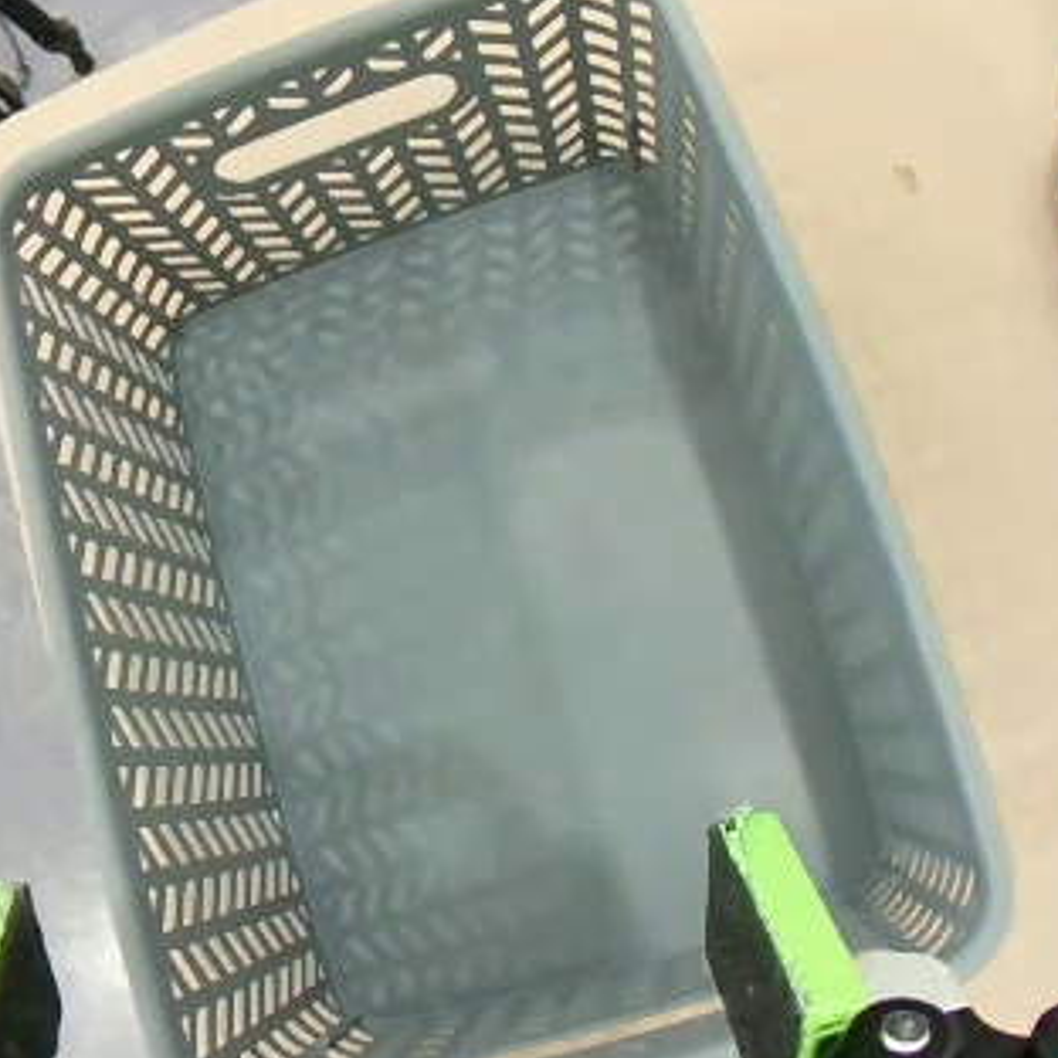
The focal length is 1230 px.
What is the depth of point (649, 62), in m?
0.366
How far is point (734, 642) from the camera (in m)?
0.405
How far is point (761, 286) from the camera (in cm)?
32.2
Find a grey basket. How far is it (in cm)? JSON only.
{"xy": [473, 564], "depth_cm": 43.2}
